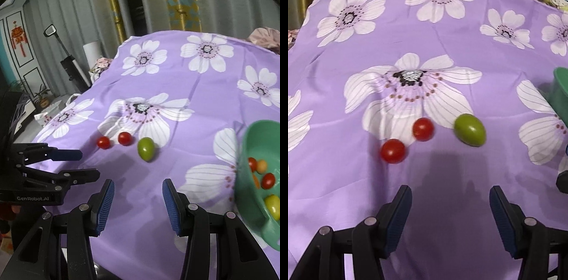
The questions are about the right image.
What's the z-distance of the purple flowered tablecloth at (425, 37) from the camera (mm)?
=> 380mm
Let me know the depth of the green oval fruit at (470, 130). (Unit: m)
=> 0.195m
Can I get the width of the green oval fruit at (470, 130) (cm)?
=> 4.6cm
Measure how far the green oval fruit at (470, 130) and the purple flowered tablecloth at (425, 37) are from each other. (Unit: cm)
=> 34.8cm
